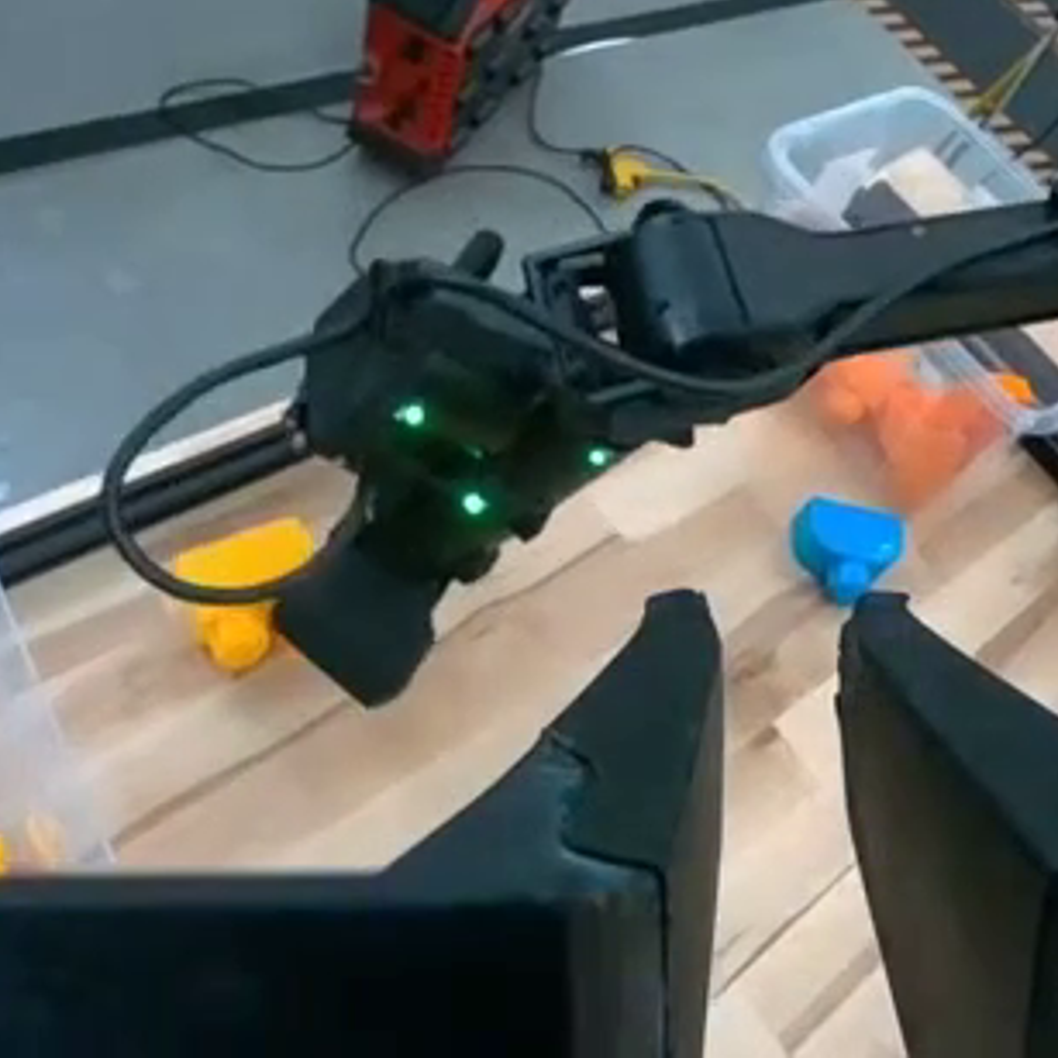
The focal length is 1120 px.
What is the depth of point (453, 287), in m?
0.38
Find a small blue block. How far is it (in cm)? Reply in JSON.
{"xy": [846, 539], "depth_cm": 69.3}
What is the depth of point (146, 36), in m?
1.93
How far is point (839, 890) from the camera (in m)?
0.60
